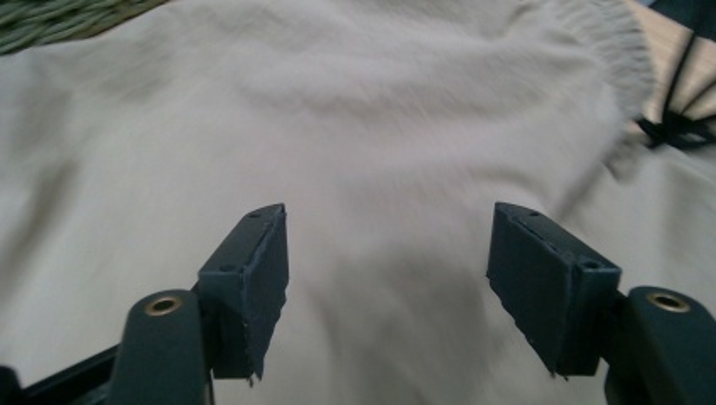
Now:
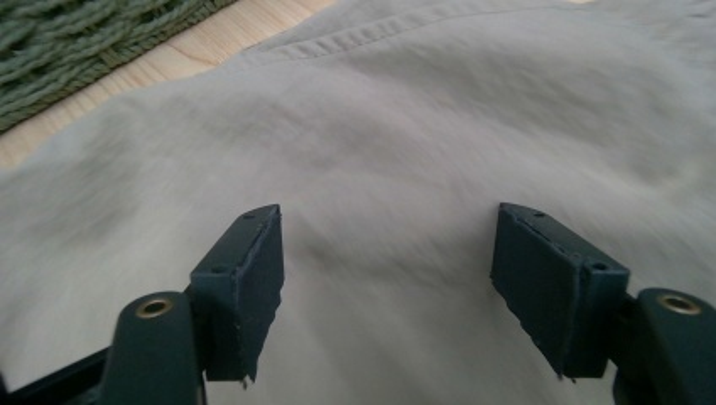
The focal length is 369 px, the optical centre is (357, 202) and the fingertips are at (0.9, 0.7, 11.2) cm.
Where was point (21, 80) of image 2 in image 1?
[58, 18]
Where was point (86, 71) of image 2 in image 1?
[105, 18]
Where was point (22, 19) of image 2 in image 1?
out of view
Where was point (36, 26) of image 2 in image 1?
out of view
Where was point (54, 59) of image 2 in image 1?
[87, 4]
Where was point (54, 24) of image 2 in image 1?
out of view
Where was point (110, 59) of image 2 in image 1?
[125, 11]
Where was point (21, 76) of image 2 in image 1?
[58, 15]
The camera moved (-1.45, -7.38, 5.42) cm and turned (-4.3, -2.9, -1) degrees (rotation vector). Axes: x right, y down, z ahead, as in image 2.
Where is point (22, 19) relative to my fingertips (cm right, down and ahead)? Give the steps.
Same point in image 1: out of view, so can't triangulate
Depth by eye ≈ 13.0 cm
Right of the camera = (x - centre x) * depth / focal length = (22 - 357) * 13.0 / 369 = -11.8 cm
Down from the camera = (y - centre y) * depth / focal length = (19 - 202) * 13.0 / 369 = -6.4 cm
Offset = (right, down, depth) - fingertips = (-11.8, -6.4, 13.0) - (0.9, 0.7, 11.2) = (-12.7, -7.1, 1.8) cm
Between the fingers? no
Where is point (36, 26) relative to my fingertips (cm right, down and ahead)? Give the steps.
Same point in image 1: out of view, so can't triangulate
Depth by eye ≈ 13.4 cm
Right of the camera ≈ -11.8 cm
Down from the camera ≈ -6.5 cm
Offset = (right, down, depth) - fingertips = (-11.8, -6.5, 13.4) - (0.9, 0.7, 11.2) = (-12.7, -7.2, 2.2) cm
Between the fingers? no
